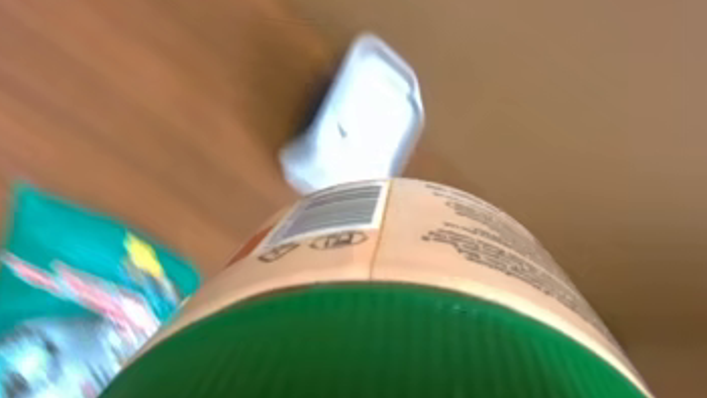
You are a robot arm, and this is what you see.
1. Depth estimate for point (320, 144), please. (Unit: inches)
It's roughly 22.0in from the lens.
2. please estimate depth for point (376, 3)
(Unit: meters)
Close to 0.604m.
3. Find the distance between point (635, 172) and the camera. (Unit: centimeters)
Roughly 68.9cm from the viewpoint.
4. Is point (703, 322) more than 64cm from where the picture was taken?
Yes.
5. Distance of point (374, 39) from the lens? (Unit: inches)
Approximately 23.2in.
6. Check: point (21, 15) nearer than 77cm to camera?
Yes.
